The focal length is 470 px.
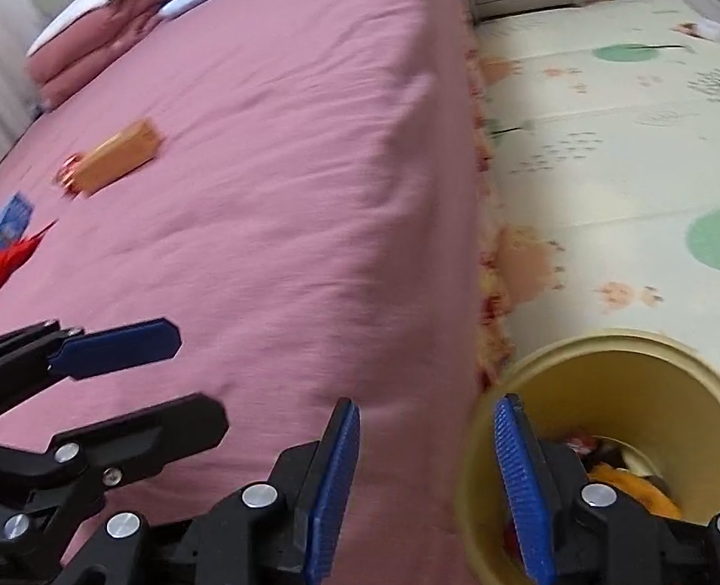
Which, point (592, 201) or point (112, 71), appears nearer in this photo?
point (592, 201)

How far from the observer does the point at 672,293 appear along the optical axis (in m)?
0.642

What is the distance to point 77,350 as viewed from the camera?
0.165m

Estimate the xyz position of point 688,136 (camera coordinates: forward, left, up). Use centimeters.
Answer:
(80.2, -72.6, 35.8)

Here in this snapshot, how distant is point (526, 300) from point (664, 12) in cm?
131.2

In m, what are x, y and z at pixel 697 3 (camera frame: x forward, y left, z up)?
(1.046, -1.129, 1.030)

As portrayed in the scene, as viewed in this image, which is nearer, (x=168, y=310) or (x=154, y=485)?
(x=154, y=485)

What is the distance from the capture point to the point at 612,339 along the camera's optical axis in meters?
0.393

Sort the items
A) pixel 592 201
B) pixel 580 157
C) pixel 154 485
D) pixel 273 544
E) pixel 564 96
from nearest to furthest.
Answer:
pixel 273 544
pixel 154 485
pixel 592 201
pixel 580 157
pixel 564 96

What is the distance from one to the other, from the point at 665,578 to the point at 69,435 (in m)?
0.141

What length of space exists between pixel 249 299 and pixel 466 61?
69.7 cm

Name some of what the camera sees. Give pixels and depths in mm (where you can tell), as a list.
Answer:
- yellow bin [692, 387]: 353 mm
- patterned play mat [692, 148]: 782 mm
- blue packet [11, 222]
- red wrapper [1, 267]
- orange box [118, 154]: 442 mm
- pink bed [277, 164]: 323 mm

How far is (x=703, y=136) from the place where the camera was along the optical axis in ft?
2.578

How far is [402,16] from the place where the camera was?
1.536ft

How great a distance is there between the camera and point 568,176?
0.874 metres

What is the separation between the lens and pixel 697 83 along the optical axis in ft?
2.899

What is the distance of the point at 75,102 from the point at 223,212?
137.5 centimetres

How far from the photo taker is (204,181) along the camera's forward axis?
0.353 metres
